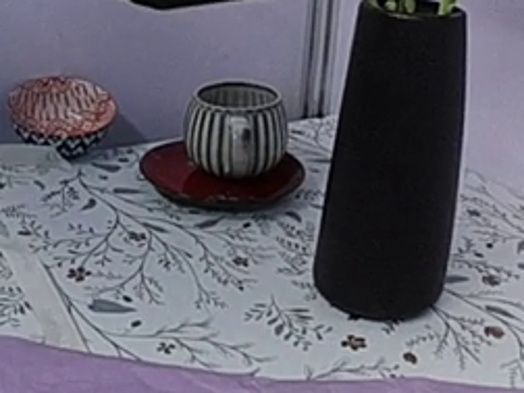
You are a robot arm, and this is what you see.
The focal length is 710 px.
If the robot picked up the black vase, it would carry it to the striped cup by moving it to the left in the frame.
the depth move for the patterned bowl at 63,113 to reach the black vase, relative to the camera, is closer
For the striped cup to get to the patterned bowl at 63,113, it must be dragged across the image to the left.
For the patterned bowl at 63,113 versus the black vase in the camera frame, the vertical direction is up.
